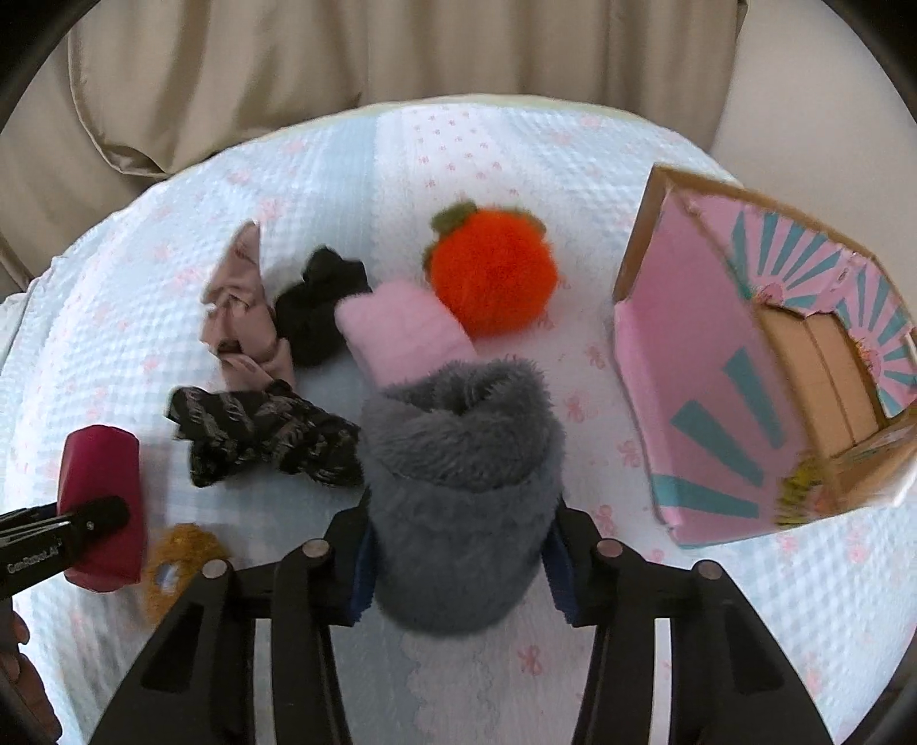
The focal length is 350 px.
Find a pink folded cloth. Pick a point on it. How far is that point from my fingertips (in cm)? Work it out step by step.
Where the fingertips would meet: at (462, 489), depth ≈ 12.9 cm
Pink folded cloth: at (402, 333), depth ≈ 16.5 cm
Ahead = object depth - fingertip depth = 16.5 - 12.9 = 3.6 cm
Right of the fingertips ≈ -2.8 cm
Down from the fingertips ≈ -6.5 cm
Straight-line distance = √(ahead² + right² + down²) = √(3.6² + (-2.8)² + (-6.5)²) = 7.9 cm
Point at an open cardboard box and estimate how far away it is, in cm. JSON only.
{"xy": [717, 367], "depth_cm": 11.3}
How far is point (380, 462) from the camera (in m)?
0.078
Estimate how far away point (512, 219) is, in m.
0.172
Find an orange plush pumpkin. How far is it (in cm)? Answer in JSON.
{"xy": [493, 270], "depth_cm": 16.8}
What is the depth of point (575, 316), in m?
0.215
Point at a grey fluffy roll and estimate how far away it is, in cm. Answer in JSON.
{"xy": [459, 487], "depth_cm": 7.3}
